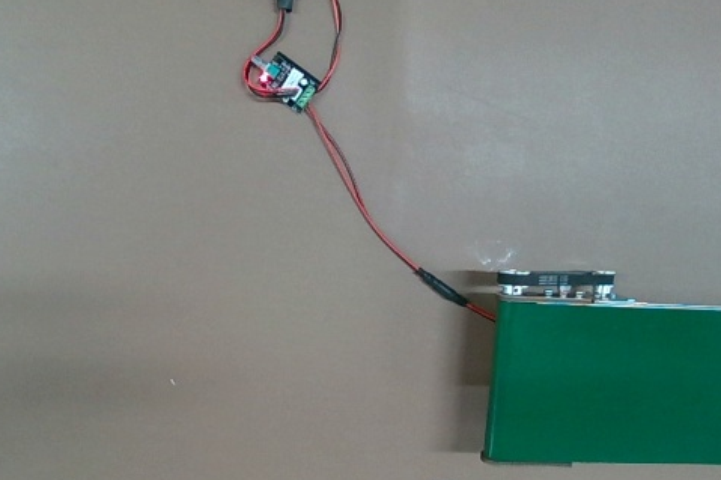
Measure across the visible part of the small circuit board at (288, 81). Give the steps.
Real size ≈ 4.9 cm
Opposite edges: (267, 66), (311, 98)
Size in the image = √((311 - 267)² + (98 - 66)²) = 54 px
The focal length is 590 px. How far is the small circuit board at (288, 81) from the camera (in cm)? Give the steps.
Depth = focal length × real size / size in the image = 590 × 4.9 / 54 = 53.5 cm
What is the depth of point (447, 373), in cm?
59.2
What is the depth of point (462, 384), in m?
0.594
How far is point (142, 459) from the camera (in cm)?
58.9
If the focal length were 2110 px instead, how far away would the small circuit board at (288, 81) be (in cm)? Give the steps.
Depth = focal length × real size / size in the image = 2110 × 4.9 / 54 = 191.5 cm
